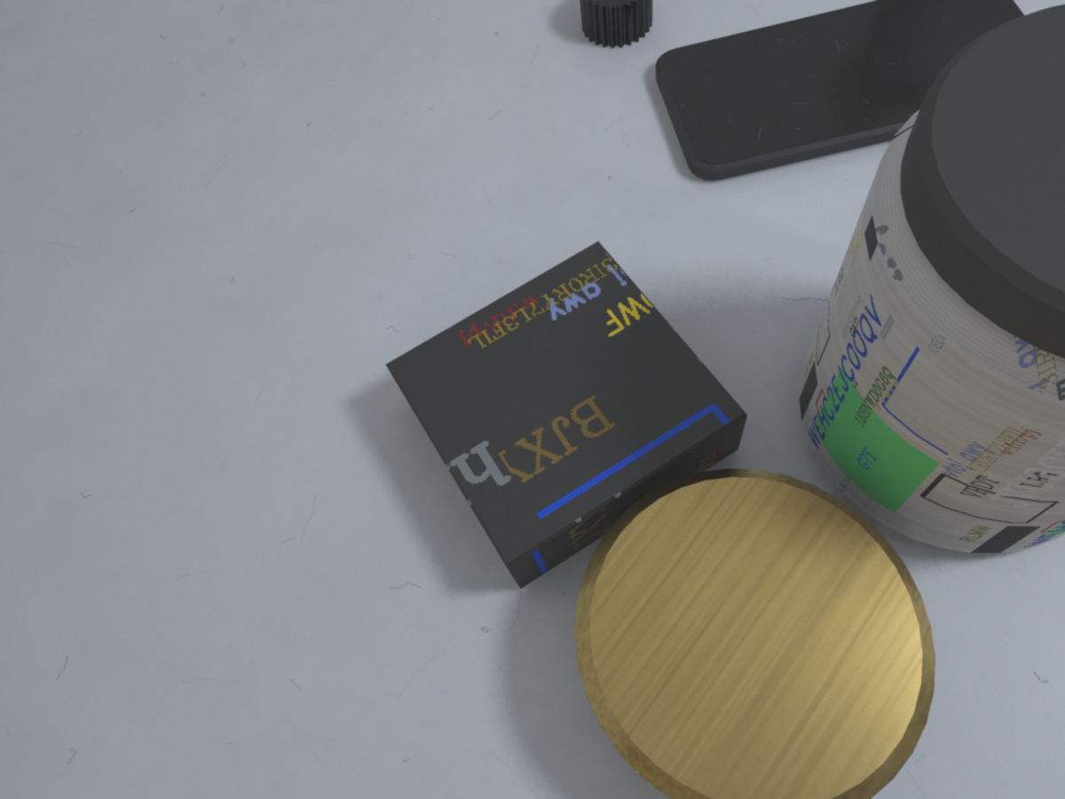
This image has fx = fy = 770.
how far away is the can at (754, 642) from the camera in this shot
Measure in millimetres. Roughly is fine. ~182 millimeters
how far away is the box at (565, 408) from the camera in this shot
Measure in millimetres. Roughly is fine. ~225 millimeters
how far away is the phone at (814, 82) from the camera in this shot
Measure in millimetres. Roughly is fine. ~294 millimeters
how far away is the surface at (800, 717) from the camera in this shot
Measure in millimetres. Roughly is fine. ~174 millimeters
